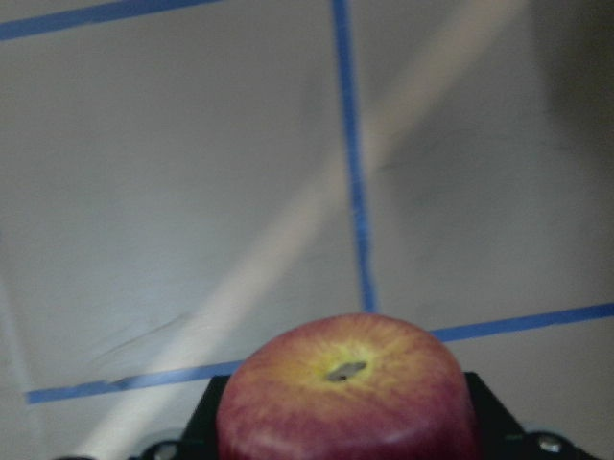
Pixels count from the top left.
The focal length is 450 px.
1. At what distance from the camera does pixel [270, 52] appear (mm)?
269 mm
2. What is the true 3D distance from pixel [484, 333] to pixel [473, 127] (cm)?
13.9 cm
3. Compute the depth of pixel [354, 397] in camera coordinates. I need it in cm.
11.0 cm
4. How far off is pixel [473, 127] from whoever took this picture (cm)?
27.7 cm
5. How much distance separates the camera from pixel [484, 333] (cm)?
30.5 cm
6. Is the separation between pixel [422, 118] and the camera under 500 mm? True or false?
true
